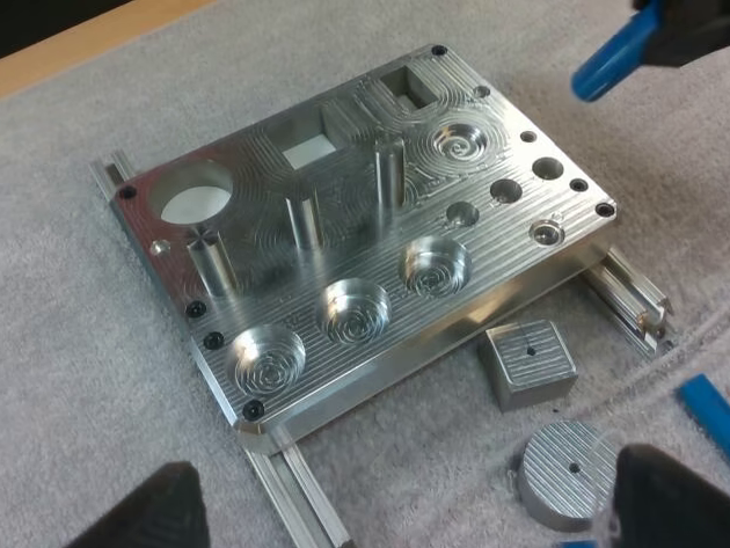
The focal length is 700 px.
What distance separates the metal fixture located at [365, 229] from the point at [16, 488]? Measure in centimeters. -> Around 23.6 cm, point to point.
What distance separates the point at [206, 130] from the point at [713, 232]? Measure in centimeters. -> Around 35.9 cm, point to point.
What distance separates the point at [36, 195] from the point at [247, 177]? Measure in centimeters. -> Around 17.6 cm, point to point.
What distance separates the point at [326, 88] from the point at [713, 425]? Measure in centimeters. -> Around 35.6 cm, point to point.
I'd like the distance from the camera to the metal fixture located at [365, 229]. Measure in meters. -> Estimated at 0.400 m.
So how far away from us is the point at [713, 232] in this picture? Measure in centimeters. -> It's 45.6 cm away.
